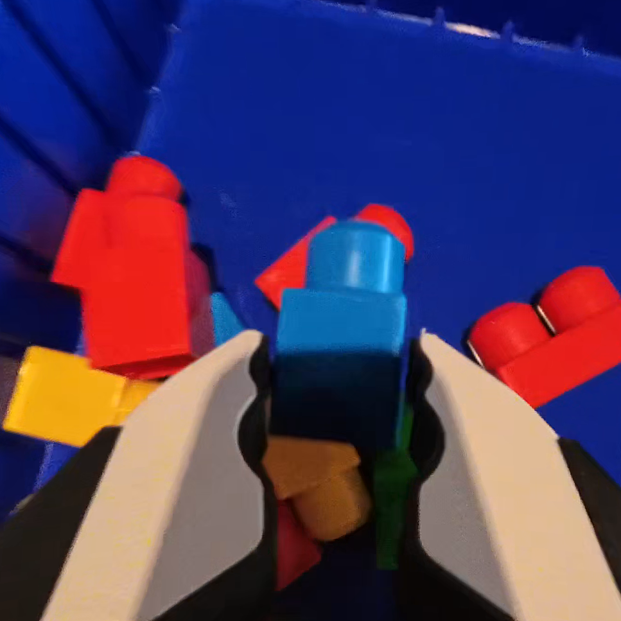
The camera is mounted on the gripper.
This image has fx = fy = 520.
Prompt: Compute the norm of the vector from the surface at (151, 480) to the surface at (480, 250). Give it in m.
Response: approx. 0.180 meters

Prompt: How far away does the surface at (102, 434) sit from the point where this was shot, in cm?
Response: approx. 9.2 centimeters

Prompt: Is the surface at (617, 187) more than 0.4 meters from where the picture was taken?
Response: no

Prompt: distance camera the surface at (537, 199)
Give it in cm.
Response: approx. 22.7 centimeters

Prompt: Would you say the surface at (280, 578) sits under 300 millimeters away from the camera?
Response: yes

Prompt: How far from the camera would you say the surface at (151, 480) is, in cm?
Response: approx. 8.1 centimeters

